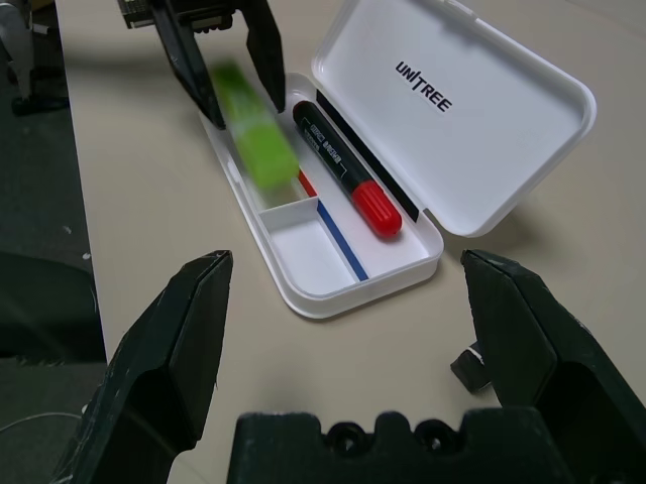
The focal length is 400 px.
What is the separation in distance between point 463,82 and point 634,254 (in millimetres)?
142

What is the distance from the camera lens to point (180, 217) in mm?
222

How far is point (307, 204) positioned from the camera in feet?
0.712

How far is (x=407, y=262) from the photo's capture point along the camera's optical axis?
207 millimetres

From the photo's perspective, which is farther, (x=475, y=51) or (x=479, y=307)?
(x=475, y=51)

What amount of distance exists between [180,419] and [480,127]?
7.80 inches

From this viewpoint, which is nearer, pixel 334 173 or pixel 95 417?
pixel 95 417

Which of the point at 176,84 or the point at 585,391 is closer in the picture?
the point at 585,391

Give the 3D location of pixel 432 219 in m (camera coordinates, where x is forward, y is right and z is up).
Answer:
(0.232, 0.068, 0.013)

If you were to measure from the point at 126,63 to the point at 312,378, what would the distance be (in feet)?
1.000

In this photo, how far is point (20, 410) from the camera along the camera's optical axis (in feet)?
3.023

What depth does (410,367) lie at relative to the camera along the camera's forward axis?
0.571 ft

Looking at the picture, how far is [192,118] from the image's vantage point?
0.283 metres

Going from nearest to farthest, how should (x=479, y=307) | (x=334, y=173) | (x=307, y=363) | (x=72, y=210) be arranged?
(x=479, y=307), (x=307, y=363), (x=334, y=173), (x=72, y=210)

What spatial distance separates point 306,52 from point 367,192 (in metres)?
0.204

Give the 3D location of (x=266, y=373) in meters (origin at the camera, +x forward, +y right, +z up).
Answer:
(0.168, -0.021, -0.056)

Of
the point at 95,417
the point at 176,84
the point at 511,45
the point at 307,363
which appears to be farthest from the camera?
the point at 176,84

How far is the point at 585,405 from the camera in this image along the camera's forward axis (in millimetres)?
72

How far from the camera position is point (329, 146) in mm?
249

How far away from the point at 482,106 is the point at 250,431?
0.206m

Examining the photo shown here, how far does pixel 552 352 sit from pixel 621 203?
242 mm

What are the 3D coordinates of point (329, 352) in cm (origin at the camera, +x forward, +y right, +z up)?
(17.6, 0.6, -4.9)

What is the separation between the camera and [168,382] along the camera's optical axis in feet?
0.243
